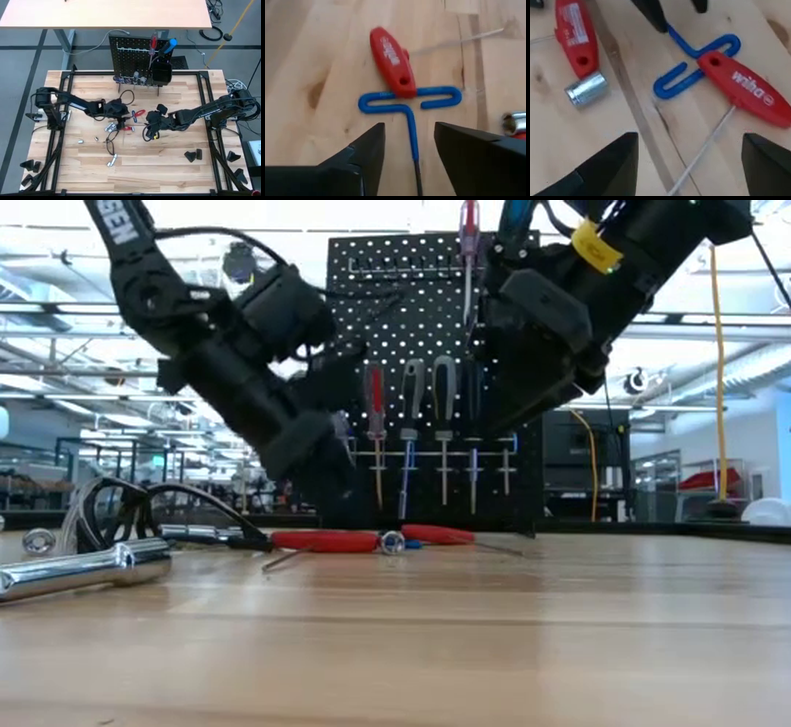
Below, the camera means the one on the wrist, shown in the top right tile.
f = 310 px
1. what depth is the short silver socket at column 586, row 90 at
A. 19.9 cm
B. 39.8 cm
A
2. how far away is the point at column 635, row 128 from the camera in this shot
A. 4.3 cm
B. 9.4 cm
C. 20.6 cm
C
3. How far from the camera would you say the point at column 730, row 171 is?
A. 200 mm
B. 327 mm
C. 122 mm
A
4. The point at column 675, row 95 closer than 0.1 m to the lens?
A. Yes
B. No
B
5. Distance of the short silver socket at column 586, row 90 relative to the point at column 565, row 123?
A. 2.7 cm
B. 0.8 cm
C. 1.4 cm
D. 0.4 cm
A
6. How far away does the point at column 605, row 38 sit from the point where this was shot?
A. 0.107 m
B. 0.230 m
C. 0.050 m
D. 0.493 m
B
